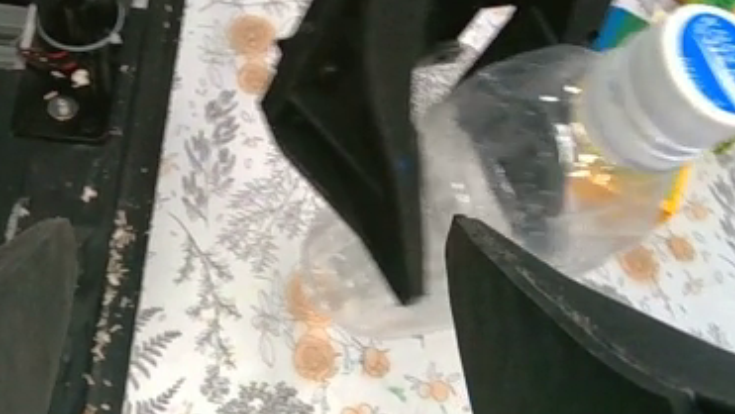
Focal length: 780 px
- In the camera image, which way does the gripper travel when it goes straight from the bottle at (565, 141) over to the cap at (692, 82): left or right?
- right
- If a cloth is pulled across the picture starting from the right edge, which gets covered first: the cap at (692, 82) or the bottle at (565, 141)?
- the cap
